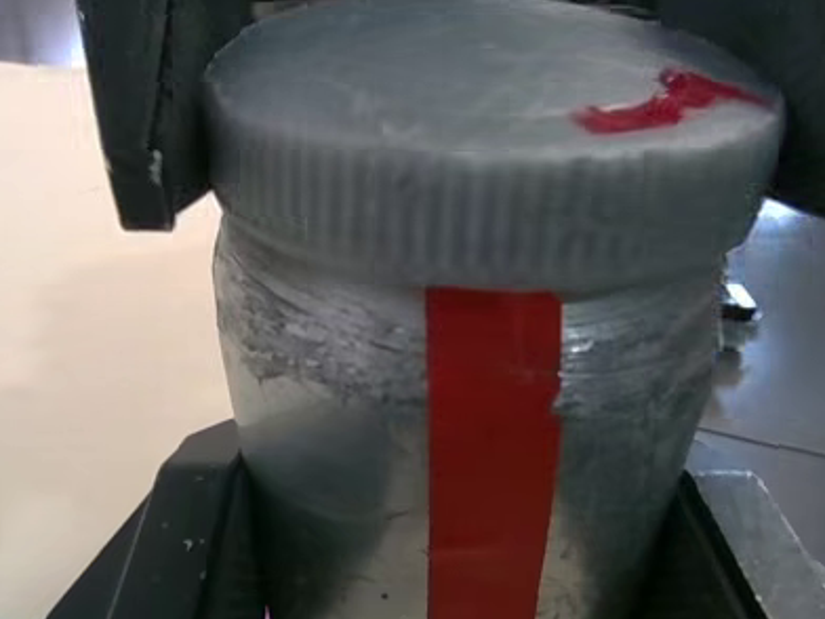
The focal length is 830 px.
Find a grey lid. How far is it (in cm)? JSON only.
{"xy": [400, 133], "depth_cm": 5.6}
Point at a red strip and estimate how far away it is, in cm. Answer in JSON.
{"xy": [691, 91], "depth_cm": 6.3}
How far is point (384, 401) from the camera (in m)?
0.061
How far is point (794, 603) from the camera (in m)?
0.062
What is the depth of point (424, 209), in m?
0.055
